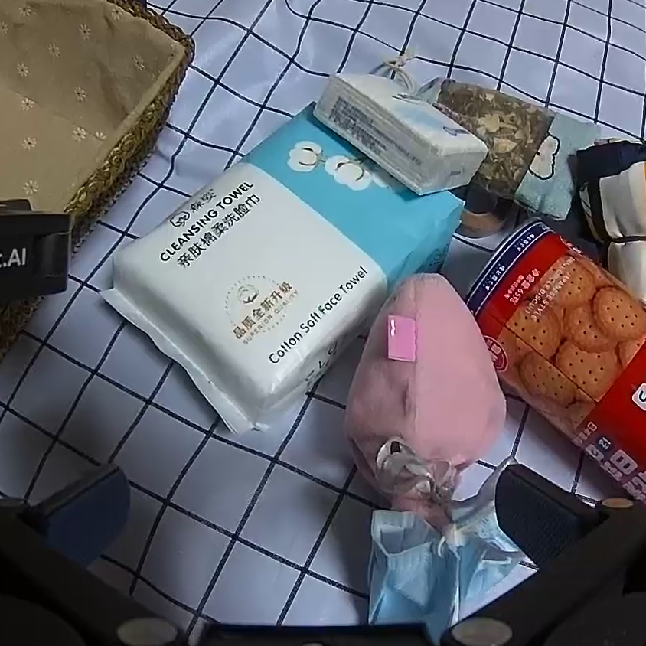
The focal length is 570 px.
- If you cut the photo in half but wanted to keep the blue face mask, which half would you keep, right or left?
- right
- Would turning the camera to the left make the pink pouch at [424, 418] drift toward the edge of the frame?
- yes
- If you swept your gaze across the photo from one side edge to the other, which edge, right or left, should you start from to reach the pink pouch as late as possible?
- left
